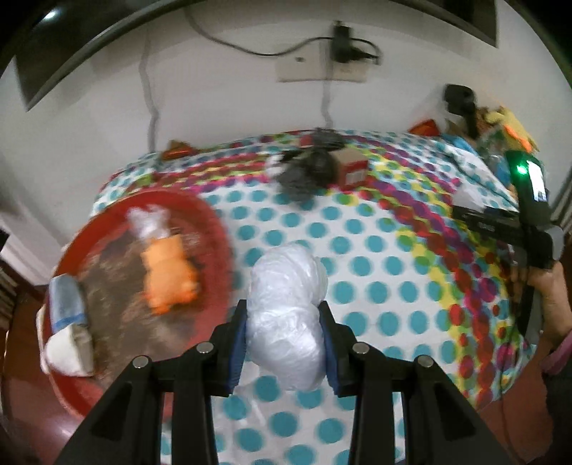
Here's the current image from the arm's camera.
the point at [233, 376] depth (cm) = 6.8
the point at [328, 160] depth (cm) = 26.6
the point at [191, 215] depth (cm) = 26.8
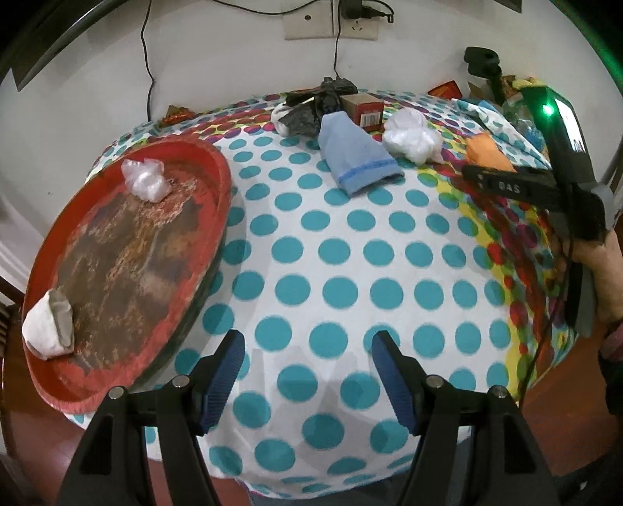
the point at [239, 384] depth (cm) = 13.3
the point at [162, 124] depth (cm) = 33.6
the point at [422, 109] depth (cm) = 31.9
